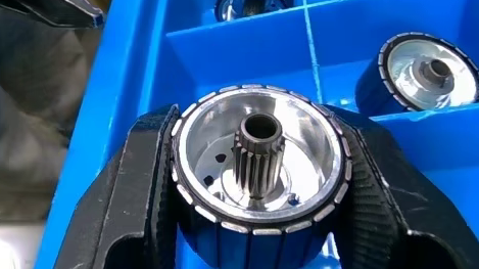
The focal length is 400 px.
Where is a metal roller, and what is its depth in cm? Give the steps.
Position in the image: (256, 182)
Edge pixels: (174, 182), (348, 182)
Size in pixels = 348 − 174 = 174 px
True size ≈ 3.2 cm
Depth = focal length × true size / size in pixels = 400 × 3.2 / 174 = 7.4 cm
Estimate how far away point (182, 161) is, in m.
0.08
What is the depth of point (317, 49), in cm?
15.3
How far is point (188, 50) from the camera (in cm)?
15.7
